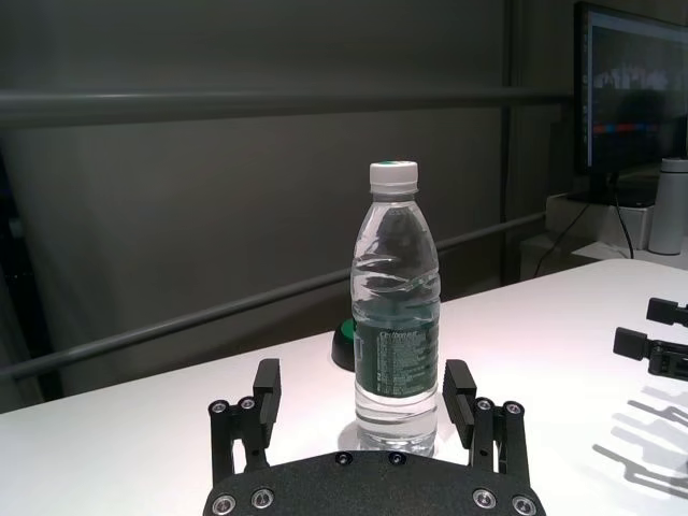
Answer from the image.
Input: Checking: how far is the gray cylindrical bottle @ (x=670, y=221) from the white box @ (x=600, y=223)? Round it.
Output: approx. 0.16 m
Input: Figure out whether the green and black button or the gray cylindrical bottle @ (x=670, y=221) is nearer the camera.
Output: the green and black button
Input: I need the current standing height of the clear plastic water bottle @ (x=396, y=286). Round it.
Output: approx. 0.22 m
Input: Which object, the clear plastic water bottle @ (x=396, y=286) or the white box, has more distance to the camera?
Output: the white box
